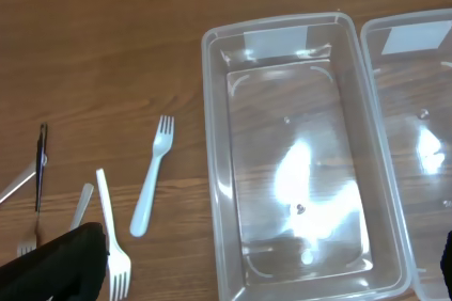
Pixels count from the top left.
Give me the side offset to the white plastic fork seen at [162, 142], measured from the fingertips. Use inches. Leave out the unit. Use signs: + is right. -6.2
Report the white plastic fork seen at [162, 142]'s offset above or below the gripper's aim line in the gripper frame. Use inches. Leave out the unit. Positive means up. -6.6
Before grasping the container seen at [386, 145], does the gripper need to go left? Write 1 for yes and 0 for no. 0
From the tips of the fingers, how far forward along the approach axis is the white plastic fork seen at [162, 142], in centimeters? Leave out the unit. 34.1
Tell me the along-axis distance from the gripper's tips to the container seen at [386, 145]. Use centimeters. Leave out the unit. 24.8
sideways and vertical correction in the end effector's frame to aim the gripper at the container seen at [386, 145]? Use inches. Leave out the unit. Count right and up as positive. [4.6, -4.6]
